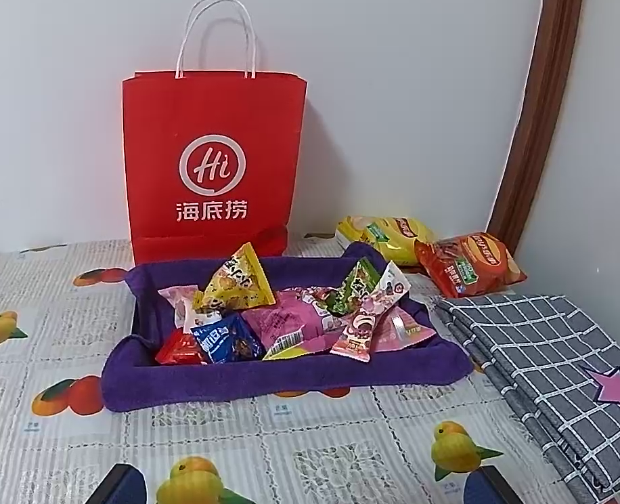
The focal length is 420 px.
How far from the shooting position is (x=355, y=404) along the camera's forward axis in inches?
15.17

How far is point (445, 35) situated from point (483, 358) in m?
0.53

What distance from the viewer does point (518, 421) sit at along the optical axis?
0.39m

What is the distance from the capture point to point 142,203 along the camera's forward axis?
0.52 meters

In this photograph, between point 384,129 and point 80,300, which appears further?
point 384,129

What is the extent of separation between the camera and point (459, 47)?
64.1 cm

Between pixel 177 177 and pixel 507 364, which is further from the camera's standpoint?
pixel 177 177

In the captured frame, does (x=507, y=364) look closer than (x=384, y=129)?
Yes

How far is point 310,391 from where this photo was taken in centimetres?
39.2

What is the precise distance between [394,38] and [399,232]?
327 millimetres

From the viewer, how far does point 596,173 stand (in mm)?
611

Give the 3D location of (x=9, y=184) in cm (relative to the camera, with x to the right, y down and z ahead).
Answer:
(-47.2, -14.0, 54.0)

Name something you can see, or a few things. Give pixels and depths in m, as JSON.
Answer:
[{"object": "yellow triangular pack", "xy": [236, 285], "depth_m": 0.432}, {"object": "red paper bag", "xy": [214, 169], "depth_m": 0.522}, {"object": "orange chip bag", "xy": [472, 263], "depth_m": 0.613}, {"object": "pink strawberry pack", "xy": [367, 324], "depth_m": 0.402}, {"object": "purple cloth tray", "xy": [285, 382], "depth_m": 0.381}, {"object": "yellow chip bag", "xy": [384, 233], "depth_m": 0.652}]

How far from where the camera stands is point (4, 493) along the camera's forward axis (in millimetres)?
231

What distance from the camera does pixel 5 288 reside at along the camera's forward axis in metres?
0.49

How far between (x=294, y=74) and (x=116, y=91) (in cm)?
25.7

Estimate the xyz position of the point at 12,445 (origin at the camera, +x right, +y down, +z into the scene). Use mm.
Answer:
(-272, 155, 275)

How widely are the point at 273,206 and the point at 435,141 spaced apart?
344 millimetres
